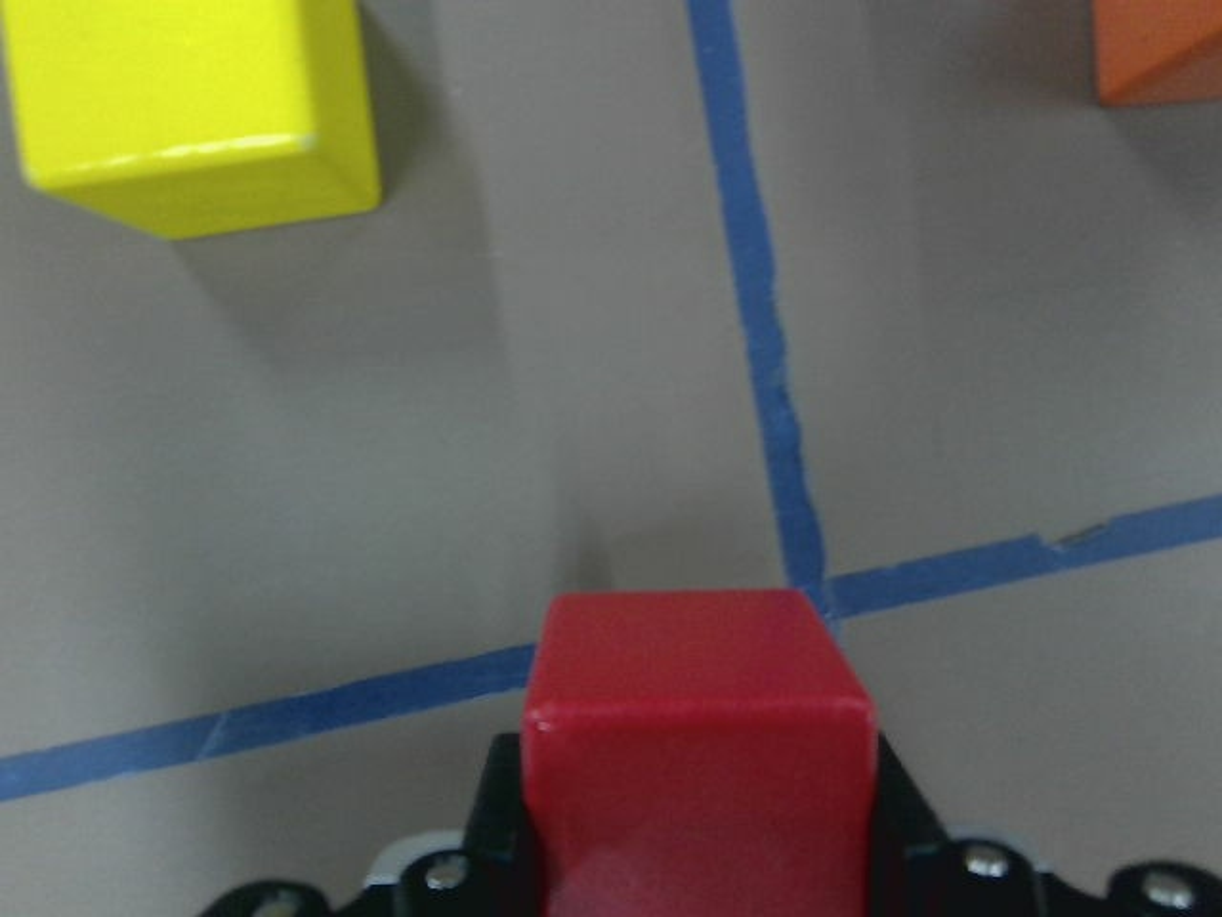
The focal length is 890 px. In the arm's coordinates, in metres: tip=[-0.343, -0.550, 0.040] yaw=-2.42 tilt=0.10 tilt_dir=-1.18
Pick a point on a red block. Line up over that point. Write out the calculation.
Red block: pixel (701, 740)
Where the gripper would land: (684, 779)
Offset right in the image ≈ 0.000 m
Offset up in the image ≈ 0.018 m
Image right, in the arm's axes = (cos(yaw), sin(yaw)) = (cos(-2.42), sin(-2.42)) = (-0.751, -0.661)
Image up, in the arm's axes = (-sin(yaw), cos(yaw)) = (0.661, -0.751)
Move = offset right * image right + offset up * image up = 0.000 * (-0.751, -0.661) + 0.018 * (0.661, -0.751) = (0.012, -0.014) m
Goal = tip + move = (-0.343, -0.550) + (0.012, -0.014) = (-0.331, -0.564) m
Length of the move = sqrt(0.012^2 + (-0.014)^2) = 0.018 m
Lined up already (within 0.02 m)? 0.018 < 0.02, so yes
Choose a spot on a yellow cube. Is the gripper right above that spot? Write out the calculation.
Yellow cube: pixel (184, 119)
Where the gripper would land: (684, 779)
Offset right in the image ≈ -0.082 m
Offset up in the image ≈ 0.116 m
Image right, in the arm's axes = (cos(yaw), sin(yaw)) = (cos(-2.42), sin(-2.42)) = (-0.751, -0.661)
Image up, in the arm's axes = (-sin(yaw), cos(yaw)) = (0.661, -0.751)
Move = offset right * image right + offset up * image up = -0.082 * (-0.751, -0.661) + 0.116 * (0.661, -0.751) = (0.138, -0.033) m
Goal = tip + move = (-0.343, -0.550) + (0.138, -0.033) = (-0.205, -0.583) m
Length of the move = sqrt(0.138^2 + (-0.033)^2) = 0.142 m
Lined up (within 0.02 m)? 0.142 >= 0.02, so no
